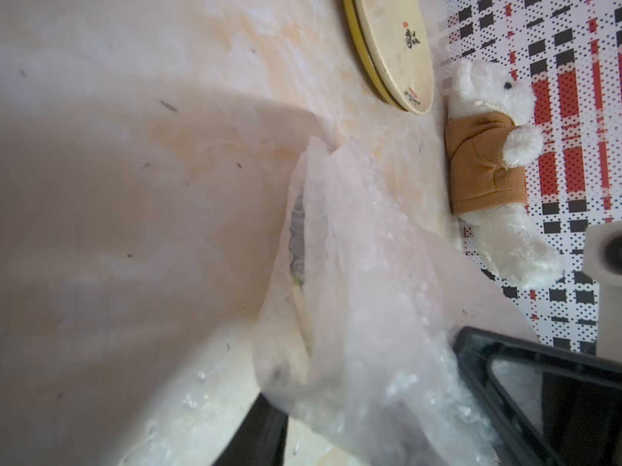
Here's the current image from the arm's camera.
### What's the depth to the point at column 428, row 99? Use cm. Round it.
Approximately 27 centimeters.

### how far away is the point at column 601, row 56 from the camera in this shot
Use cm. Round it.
It's roughly 37 centimeters from the lens.

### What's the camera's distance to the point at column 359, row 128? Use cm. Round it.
Roughly 21 centimeters from the viewpoint.

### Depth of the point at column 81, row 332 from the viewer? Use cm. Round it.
Close to 8 centimeters.

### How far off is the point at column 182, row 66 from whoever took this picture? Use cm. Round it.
About 11 centimeters from the camera.

